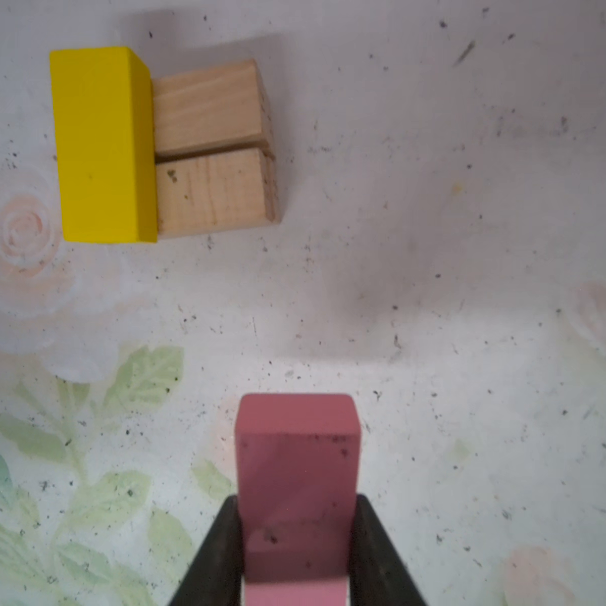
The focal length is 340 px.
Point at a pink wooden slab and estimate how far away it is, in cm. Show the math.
Location: (297, 432)
Opposite edges: (238, 494), (355, 494)
Size in the image = 355 - 238 = 117 px
Real size ~ 2.7 cm
Depth = focal length * real size / size in the image = 340 * 2.7 / 117 = 7.8 cm
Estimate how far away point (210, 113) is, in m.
0.13
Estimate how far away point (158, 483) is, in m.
0.19
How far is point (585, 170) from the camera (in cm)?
14.2
